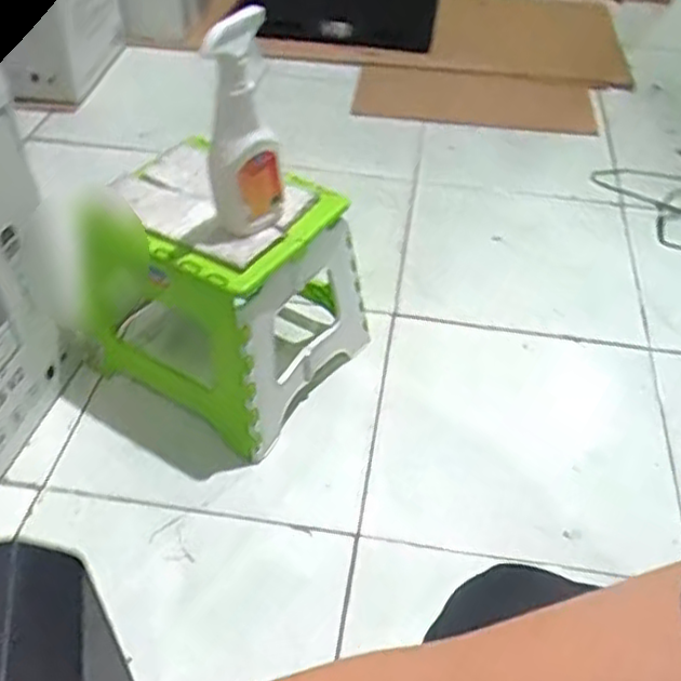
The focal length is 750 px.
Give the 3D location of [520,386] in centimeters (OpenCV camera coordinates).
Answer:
(26.0, 6.6, 107.8)

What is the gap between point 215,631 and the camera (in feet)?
2.740

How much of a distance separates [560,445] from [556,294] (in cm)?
38.4

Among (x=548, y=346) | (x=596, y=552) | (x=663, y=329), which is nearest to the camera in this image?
(x=596, y=552)

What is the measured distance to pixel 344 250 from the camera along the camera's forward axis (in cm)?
100.2

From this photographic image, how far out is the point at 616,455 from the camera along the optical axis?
1018mm

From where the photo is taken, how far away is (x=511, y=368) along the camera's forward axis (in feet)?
3.640

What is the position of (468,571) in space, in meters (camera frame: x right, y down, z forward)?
(0.151, 0.272, 0.880)

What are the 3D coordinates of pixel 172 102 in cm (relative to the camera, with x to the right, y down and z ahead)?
(-33.8, -48.0, 151.4)

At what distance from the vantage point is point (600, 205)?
1386mm

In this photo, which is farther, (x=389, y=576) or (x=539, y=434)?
(x=539, y=434)

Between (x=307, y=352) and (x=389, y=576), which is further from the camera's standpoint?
(x=307, y=352)

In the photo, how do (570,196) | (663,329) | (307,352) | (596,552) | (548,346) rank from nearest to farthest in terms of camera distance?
(596,552)
(307,352)
(548,346)
(663,329)
(570,196)

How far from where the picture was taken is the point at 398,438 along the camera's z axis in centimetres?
100.4

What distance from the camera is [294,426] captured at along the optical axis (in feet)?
3.321

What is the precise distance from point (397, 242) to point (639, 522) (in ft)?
1.874

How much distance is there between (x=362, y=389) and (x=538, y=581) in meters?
0.570

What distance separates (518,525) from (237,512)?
1.147 ft

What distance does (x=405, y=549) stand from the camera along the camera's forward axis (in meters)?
0.909

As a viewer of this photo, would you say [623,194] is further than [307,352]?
Yes

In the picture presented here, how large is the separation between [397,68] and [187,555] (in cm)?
140.3

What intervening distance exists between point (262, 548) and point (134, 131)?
0.999 m

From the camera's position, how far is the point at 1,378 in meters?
0.907
